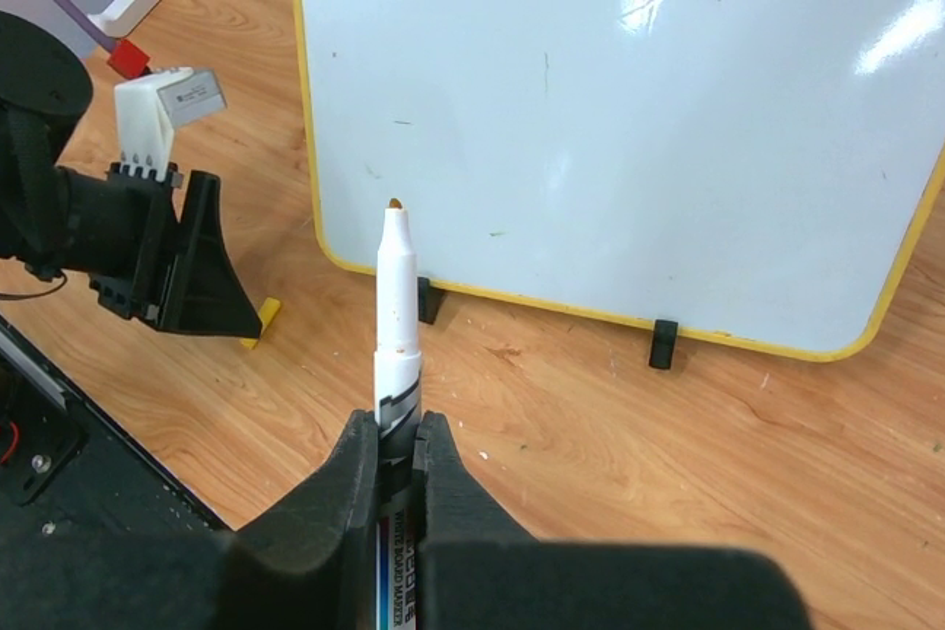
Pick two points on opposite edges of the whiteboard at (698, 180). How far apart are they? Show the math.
Real size ≈ 34.5 cm
Edge pixels: (312, 180), (939, 180)
Size in pixels = 939 - 312 = 627 px
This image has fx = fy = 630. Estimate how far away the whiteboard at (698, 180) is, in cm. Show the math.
Distance from the camera = focal length * real size / size in pixels = 630 * 34.5 / 627 = 34.7 cm
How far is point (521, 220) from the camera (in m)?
0.380
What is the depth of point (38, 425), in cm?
48.5
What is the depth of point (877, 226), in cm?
30.6
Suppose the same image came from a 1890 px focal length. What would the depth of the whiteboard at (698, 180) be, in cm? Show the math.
Distance from the camera = focal length * real size / size in pixels = 1890 * 34.5 / 627 = 104.0 cm
